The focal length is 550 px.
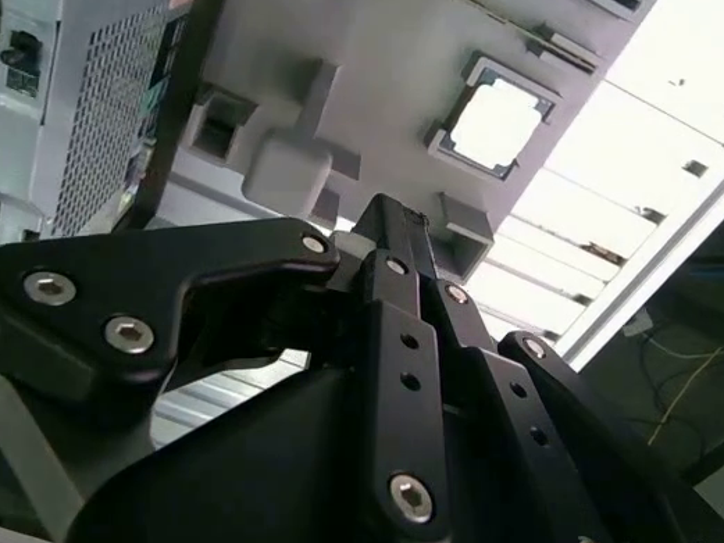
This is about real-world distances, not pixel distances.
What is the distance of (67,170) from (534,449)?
21.0cm

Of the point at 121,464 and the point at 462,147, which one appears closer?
the point at 121,464

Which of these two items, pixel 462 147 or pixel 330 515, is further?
pixel 462 147

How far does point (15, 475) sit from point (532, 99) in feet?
1.02

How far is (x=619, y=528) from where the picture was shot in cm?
9.0

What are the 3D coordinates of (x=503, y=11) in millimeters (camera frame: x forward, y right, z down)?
(302, 79, -145)

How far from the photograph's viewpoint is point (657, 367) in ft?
5.06

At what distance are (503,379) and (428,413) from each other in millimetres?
22

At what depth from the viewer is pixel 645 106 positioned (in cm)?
33.7

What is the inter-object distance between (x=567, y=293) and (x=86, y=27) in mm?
358

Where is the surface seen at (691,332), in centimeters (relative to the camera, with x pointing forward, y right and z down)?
(146.5, 87.4, 16.2)

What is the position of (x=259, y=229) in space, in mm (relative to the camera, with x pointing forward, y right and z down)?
(109, -20, -8)

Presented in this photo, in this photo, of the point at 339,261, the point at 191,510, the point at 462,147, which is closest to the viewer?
the point at 191,510

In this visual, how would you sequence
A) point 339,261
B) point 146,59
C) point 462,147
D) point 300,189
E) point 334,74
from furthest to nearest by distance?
point 462,147 → point 334,74 → point 146,59 → point 300,189 → point 339,261

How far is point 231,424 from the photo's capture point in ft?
0.23

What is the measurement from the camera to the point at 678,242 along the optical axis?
1.274 ft

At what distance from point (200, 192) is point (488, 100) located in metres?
0.20

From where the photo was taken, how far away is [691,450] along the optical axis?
1.73m

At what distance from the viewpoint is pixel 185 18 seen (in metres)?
0.29

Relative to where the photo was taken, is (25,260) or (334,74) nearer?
(25,260)

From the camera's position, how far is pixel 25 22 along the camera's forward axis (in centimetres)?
15.9

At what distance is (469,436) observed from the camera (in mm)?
89

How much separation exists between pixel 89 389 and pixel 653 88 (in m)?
0.36
